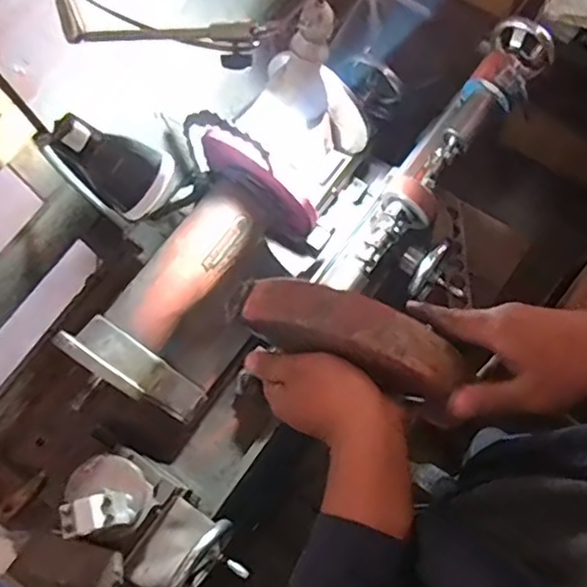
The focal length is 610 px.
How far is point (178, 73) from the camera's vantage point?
3.451 feet

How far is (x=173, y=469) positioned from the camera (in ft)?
3.349

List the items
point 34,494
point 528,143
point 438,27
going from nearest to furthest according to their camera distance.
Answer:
point 34,494 < point 528,143 < point 438,27

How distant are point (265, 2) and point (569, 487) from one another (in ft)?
3.622

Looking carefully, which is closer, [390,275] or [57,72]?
[57,72]

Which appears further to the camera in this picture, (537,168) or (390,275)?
(537,168)

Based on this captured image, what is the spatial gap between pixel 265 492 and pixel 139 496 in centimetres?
63.5

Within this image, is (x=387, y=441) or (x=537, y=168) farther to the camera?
(x=537, y=168)

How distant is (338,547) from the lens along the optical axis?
383 millimetres

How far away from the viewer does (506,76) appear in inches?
36.55

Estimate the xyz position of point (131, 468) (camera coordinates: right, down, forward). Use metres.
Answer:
(-0.224, 0.246, 0.873)

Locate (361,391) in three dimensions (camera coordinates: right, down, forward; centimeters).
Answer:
(5.1, 7.3, 44.7)

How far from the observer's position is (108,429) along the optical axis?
1.008 meters

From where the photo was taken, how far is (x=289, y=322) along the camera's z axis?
45.7 centimetres

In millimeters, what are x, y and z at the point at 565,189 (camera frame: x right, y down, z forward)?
(767, -291, 1681)

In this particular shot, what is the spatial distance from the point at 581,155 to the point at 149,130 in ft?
3.410

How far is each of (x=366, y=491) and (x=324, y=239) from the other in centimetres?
72.5

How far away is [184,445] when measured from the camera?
41.10 inches

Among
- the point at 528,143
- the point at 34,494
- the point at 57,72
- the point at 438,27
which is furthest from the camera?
the point at 438,27

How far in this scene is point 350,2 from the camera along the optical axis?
2010mm

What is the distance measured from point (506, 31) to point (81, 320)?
91.7 cm

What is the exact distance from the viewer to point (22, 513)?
964 mm

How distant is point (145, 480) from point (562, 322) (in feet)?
2.139
